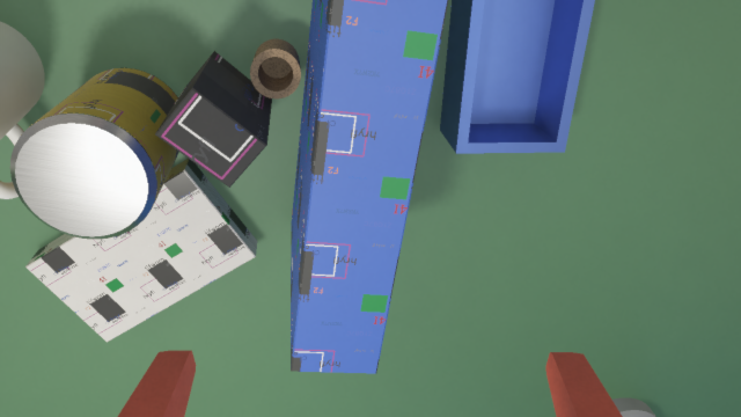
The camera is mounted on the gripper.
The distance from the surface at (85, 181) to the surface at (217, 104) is 81 millimetres.
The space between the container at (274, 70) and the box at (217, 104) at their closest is 6 millimetres.
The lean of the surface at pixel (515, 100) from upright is 90 degrees.
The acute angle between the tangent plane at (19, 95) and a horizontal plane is 87 degrees.
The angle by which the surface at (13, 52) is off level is 86 degrees.
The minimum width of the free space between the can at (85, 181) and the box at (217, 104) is 7 millimetres.
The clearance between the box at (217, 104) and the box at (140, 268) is 39 millimetres.
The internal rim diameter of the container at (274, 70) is 22 millimetres.
